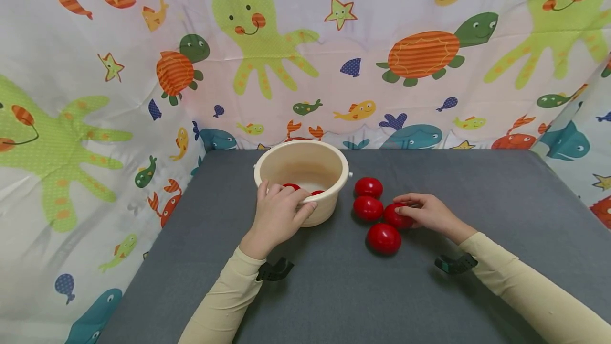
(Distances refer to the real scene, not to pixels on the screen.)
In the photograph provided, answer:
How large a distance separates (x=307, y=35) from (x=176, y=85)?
37.6 cm

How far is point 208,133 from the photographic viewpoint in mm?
770

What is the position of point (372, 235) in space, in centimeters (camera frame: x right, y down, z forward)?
(14.4, 14.7, 48.6)

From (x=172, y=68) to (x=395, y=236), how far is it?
0.684 metres

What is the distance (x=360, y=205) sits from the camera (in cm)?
53.0

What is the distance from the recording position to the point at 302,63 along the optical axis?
55.3 cm

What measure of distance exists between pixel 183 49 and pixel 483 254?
2.546ft

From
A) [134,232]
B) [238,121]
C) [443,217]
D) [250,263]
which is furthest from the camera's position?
[238,121]

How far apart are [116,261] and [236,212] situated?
25.8 centimetres

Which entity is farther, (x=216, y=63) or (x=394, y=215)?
(x=216, y=63)

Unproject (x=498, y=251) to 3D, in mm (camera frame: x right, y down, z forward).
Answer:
(301, 137, 358)

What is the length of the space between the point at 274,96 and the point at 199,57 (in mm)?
206

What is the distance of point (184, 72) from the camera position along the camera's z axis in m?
0.610

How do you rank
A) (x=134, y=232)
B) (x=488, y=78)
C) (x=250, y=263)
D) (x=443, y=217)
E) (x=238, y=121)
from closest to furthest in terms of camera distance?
(x=250, y=263) → (x=443, y=217) → (x=134, y=232) → (x=488, y=78) → (x=238, y=121)

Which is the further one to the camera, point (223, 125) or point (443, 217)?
point (223, 125)

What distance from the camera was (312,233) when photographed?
53.4cm

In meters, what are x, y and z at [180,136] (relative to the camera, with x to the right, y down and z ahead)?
(-0.333, -0.107, 0.624)

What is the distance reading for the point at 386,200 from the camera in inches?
22.38

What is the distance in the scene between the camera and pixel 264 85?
0.613m

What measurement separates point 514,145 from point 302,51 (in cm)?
67.1

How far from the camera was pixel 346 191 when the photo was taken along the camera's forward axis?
2.024ft

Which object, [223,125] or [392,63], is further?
[223,125]

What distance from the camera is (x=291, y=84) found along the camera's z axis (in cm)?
59.6
